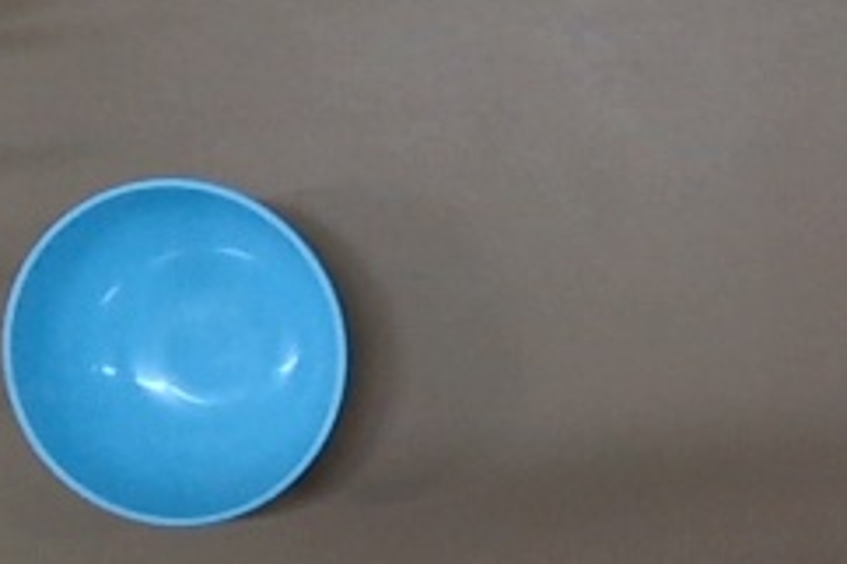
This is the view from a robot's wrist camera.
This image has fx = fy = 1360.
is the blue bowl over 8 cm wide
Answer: yes
